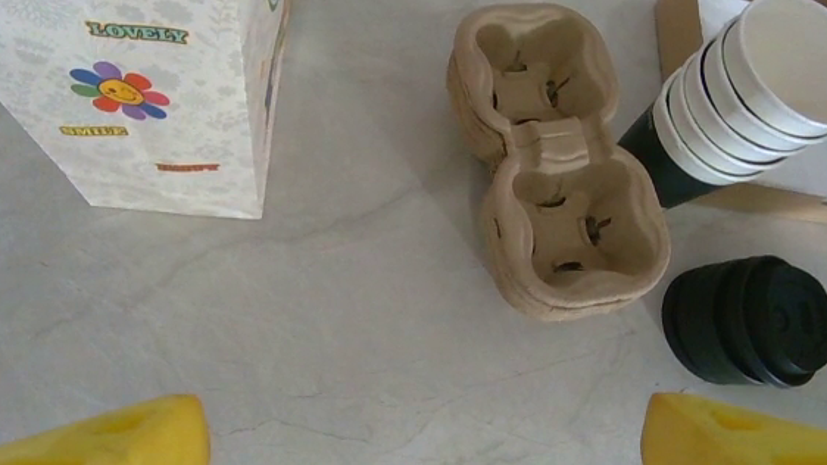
Operator: so is the cup at (799, 72) left of the tool tip or what
Robot: No
Operator: What's the approach-axis offset to the cup at (799, 72) from the fingertips?
Robot: Around 9.7 inches
